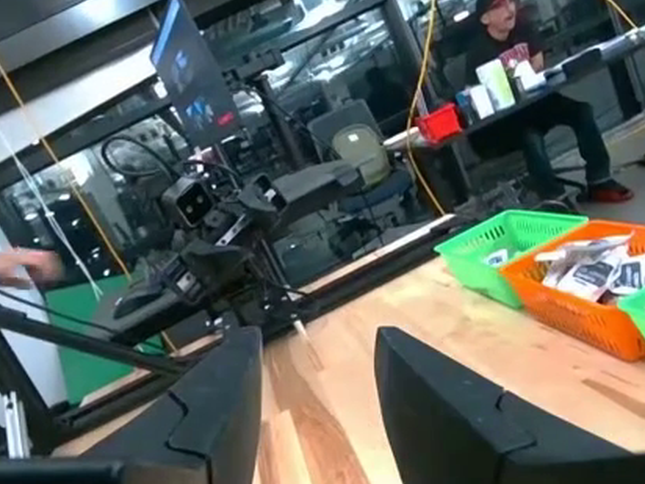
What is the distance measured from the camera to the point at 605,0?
389.2 centimetres

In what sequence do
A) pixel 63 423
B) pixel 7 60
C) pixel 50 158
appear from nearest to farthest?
pixel 63 423
pixel 7 60
pixel 50 158

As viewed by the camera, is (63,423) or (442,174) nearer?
(63,423)

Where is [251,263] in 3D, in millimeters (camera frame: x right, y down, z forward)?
(-104, 32, 728)

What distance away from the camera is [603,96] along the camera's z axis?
4364 millimetres

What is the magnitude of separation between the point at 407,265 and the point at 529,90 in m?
1.99

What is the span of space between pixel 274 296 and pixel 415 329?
278mm

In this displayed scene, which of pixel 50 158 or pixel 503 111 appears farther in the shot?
pixel 50 158

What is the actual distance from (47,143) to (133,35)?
0.92m

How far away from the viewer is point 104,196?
3.45 metres

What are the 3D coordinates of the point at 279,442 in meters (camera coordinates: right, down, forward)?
(-0.043, 0.198, 0.492)

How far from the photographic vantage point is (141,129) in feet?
11.14

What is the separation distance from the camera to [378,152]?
11.127 feet

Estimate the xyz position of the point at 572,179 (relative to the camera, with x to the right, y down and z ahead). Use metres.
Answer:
(1.529, -0.383, 3.279)

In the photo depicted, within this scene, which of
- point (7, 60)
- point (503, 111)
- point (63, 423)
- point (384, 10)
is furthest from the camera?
point (384, 10)

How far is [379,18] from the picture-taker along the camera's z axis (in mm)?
3702

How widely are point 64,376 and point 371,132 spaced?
268.4cm

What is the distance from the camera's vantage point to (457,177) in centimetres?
310.3

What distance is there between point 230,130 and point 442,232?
60.8 centimetres

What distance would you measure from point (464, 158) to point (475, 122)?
762 millimetres

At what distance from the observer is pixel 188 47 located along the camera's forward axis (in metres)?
1.22

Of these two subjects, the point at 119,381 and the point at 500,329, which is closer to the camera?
the point at 500,329

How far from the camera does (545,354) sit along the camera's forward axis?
0.45 metres
